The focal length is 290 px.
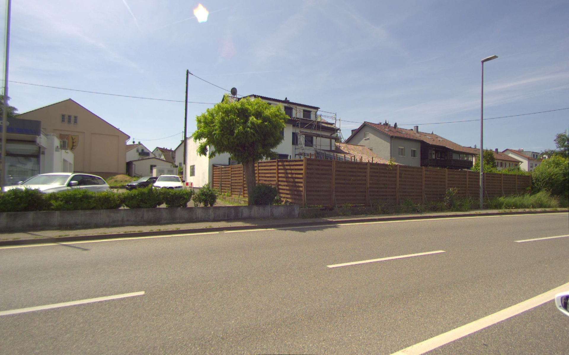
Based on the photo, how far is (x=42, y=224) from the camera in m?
7.55

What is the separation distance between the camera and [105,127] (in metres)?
47.4

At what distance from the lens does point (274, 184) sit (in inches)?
418

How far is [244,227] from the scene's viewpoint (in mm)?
8584

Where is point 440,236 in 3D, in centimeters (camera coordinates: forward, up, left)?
(793, -148, -418)

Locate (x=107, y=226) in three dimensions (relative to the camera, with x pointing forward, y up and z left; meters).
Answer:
(7.81, -1.21, 4.79)

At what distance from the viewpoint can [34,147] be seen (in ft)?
57.2

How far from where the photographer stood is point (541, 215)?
13.5 m

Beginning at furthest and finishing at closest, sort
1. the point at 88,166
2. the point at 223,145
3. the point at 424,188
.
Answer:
1. the point at 88,166
2. the point at 424,188
3. the point at 223,145

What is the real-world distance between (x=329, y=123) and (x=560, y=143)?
20.5m

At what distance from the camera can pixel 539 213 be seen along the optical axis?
1425 centimetres

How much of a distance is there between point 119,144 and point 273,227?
49.0 meters

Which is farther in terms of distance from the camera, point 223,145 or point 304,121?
point 304,121

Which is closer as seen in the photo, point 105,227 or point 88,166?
point 105,227

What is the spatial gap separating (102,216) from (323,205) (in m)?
7.23

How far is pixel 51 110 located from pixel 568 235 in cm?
5661

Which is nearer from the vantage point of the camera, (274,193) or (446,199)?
(274,193)

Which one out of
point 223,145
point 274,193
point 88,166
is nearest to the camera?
point 223,145

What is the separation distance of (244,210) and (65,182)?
6254 millimetres

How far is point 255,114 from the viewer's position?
10.1 m

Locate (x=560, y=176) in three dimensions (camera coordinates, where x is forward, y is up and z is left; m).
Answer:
(20.33, 0.19, -19.07)

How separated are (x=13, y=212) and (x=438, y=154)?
49.5m

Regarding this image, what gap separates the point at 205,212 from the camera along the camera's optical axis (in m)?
9.49
